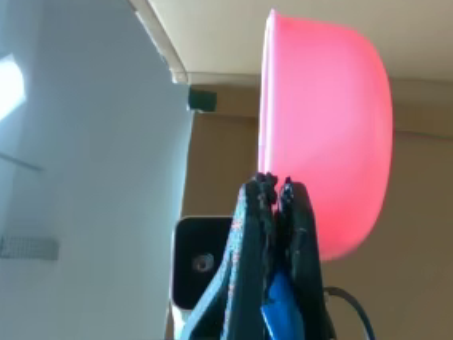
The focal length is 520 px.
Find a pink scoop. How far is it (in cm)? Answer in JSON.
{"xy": [327, 106], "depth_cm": 12.9}
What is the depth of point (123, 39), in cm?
266.9
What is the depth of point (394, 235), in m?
0.954
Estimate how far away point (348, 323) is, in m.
0.942
